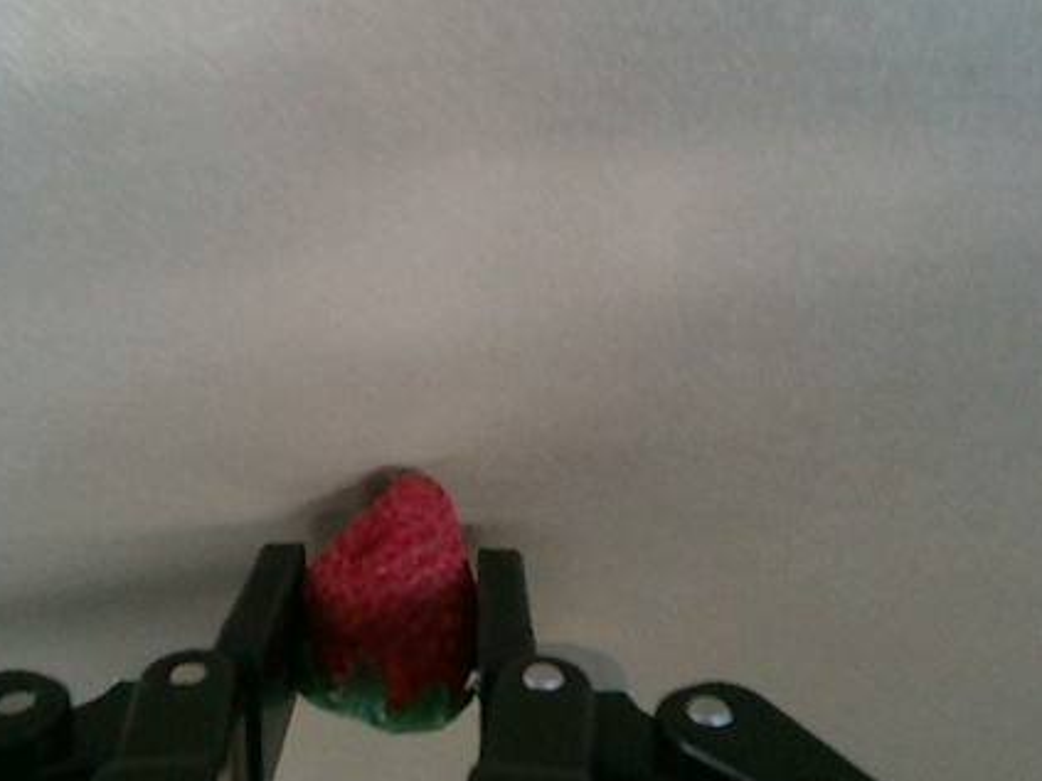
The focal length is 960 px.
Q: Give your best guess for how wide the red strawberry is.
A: 2.6 cm
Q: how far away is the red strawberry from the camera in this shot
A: 14.2 cm
